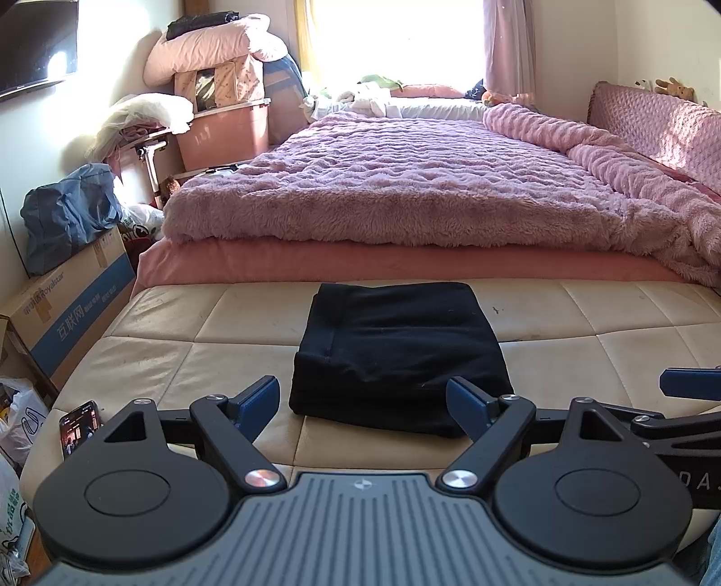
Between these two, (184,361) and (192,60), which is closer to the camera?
(184,361)

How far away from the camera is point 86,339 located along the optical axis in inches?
37.53

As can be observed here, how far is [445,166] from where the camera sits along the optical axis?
864 millimetres

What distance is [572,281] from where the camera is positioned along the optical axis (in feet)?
1.64

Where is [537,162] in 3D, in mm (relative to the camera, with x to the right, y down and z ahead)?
(649, -499, 1017)

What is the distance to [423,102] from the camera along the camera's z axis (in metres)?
1.96

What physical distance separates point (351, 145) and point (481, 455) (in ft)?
4.29

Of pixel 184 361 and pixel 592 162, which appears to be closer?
pixel 184 361

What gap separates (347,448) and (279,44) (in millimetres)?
2253

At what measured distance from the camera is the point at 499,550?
0.04 metres

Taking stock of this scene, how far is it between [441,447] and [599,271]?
1.579 ft

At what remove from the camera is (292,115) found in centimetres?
198.5

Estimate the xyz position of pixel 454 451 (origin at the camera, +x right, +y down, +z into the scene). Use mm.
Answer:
(91, 146, 289)

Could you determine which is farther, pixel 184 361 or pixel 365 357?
pixel 184 361

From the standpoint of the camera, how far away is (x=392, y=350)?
0.35 metres

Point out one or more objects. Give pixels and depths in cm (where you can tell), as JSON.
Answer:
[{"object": "cream cushion", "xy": [609, 325], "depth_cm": 40.2}, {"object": "phone", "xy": [79, 428]}]

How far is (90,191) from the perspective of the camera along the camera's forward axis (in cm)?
96.7

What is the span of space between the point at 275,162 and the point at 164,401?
2.615 feet
